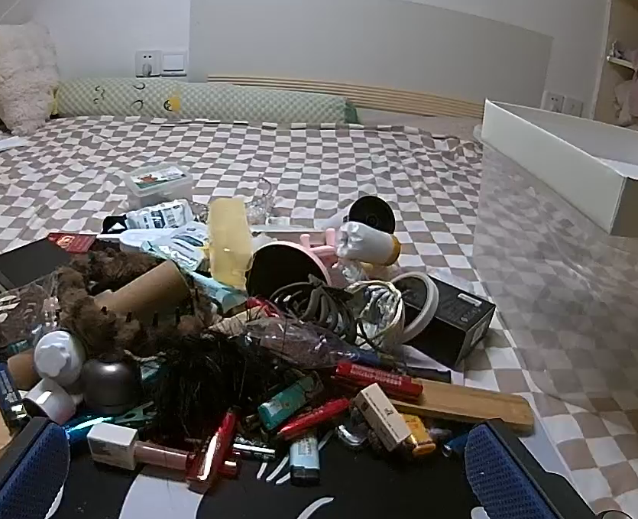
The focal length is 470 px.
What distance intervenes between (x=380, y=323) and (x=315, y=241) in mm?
163

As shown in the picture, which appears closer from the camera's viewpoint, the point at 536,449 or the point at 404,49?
the point at 536,449

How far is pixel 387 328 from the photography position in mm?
449

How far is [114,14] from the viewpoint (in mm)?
1229

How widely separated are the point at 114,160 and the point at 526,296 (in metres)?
0.878

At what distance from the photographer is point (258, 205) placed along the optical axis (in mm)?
797

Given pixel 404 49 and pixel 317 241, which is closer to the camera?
pixel 317 241

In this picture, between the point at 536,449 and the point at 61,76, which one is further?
the point at 61,76

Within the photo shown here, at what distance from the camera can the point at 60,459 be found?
9.3cm

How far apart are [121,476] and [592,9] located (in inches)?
70.46

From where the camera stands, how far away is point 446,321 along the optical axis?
0.472 m

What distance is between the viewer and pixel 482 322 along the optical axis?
0.499 meters

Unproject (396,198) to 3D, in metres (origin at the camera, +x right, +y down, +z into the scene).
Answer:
(0.149, -0.116, 0.887)

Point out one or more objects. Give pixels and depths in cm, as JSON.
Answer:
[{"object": "white lid", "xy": [565, 160], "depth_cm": 37.9}]

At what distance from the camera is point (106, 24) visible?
124.0 centimetres

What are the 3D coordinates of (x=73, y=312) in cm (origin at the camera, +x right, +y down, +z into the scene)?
(-21.3, 4.5, 37.1)

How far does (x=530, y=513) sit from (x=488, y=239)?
584 millimetres

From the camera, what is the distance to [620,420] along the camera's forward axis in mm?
413
